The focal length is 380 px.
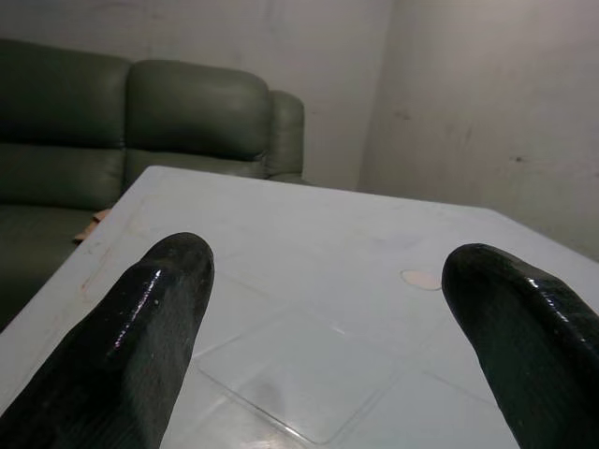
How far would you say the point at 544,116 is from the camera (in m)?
0.891

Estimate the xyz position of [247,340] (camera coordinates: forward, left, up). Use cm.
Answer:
(29.4, 4.4, -9.3)

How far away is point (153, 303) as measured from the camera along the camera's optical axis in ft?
0.220

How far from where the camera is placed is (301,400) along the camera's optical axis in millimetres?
247

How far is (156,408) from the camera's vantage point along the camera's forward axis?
0.228 feet

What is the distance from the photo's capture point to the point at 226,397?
238mm

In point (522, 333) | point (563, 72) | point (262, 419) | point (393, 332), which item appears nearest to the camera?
point (522, 333)

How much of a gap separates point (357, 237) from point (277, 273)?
0.197m

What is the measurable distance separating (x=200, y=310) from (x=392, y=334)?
0.278 meters

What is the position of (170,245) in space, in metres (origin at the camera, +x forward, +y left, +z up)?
(0.089, 0.032, -0.006)

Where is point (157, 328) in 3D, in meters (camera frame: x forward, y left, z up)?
(0.067, 0.026, -0.019)

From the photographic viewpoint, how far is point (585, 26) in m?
0.812

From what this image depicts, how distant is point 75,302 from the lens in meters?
0.301

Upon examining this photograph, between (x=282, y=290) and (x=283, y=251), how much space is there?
0.097m

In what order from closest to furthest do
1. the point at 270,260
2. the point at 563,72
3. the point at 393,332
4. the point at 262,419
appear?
the point at 262,419
the point at 393,332
the point at 270,260
the point at 563,72

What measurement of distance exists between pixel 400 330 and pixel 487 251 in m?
0.277

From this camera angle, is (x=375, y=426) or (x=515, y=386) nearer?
(x=515, y=386)

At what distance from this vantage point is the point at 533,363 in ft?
0.225

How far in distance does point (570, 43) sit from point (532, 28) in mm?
120

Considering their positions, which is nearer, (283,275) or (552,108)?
(283,275)

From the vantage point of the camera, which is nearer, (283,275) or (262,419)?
(262,419)

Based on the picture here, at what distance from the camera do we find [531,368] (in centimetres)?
6.9

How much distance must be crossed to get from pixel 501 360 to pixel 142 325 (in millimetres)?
71
